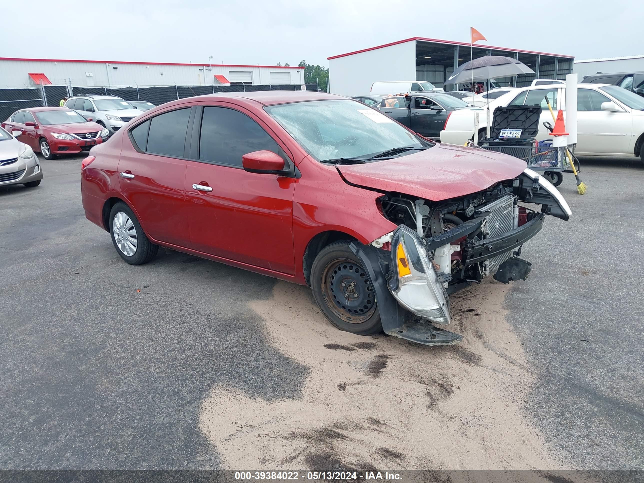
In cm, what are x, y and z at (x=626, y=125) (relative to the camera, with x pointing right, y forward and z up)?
(571, 962, 218)

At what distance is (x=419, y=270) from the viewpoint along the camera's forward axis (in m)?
3.23

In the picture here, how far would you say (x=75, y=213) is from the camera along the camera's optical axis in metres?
8.78

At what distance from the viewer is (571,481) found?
2348 millimetres

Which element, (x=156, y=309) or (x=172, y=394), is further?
(x=156, y=309)

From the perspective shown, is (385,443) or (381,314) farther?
(381,314)

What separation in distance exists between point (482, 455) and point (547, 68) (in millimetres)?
57382

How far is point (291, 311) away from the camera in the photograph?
14.4 feet

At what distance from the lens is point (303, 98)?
471cm

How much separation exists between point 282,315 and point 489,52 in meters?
40.2

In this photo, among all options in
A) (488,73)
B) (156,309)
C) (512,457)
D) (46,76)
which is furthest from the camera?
(46,76)

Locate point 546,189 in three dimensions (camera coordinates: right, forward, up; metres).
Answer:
(1.99, 4.54, 0.46)

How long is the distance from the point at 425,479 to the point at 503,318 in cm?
195

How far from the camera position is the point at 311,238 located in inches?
151

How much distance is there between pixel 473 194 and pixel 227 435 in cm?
244

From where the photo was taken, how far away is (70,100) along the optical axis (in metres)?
20.5

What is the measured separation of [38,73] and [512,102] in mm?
35705

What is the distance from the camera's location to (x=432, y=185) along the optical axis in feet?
11.2

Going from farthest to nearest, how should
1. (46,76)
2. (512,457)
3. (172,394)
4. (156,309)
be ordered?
1. (46,76)
2. (156,309)
3. (172,394)
4. (512,457)

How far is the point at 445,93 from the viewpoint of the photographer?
672 inches

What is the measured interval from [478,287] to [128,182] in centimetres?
361

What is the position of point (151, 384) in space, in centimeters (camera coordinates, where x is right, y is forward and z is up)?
(-112, 335, -94)

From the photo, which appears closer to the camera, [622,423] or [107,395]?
[622,423]
